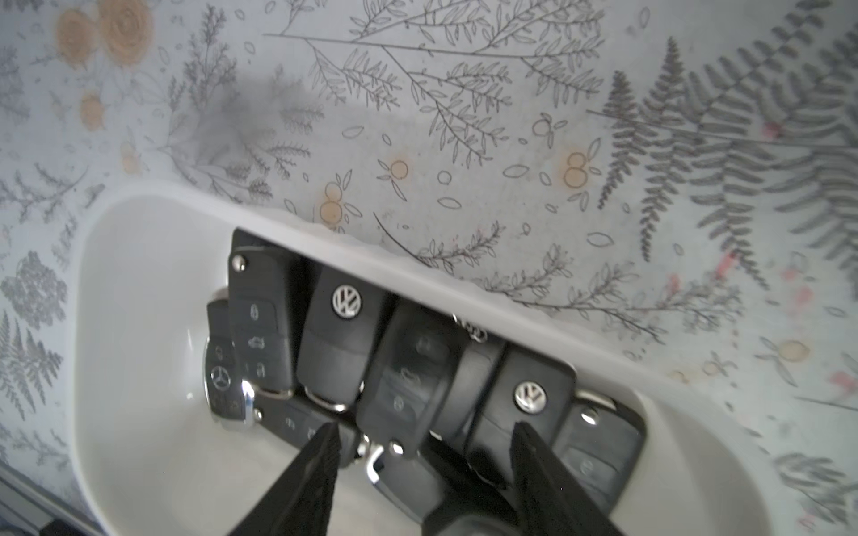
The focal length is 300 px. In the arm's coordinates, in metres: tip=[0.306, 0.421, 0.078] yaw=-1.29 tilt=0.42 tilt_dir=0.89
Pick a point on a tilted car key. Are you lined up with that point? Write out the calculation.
Tilted car key: at (409, 380)
Going straight down, the gripper lands at: (441, 398)
Offset right in the picture ~ -0.013 m
Offset up in the picture ~ 0.006 m
Picture right, in the arm's axes = (cos(yaw), sin(yaw)) = (cos(-1.29), sin(-1.29)) = (0.277, -0.961)
Picture up, in the arm's axes = (-sin(yaw), cos(yaw)) = (0.961, 0.277)
Move = offset right * picture right + offset up * picture up = -0.013 * (0.277, -0.961) + 0.006 * (0.961, 0.277) = (0.002, 0.014) m
Goal = tip + move = (0.306, 0.421) + (0.002, 0.014) = (0.308, 0.435) m
Length of the move = sqrt(0.002**2 + 0.014**2) = 0.014 m
Lined up (within 0.02 m)? 0.014 < 0.02, so yes
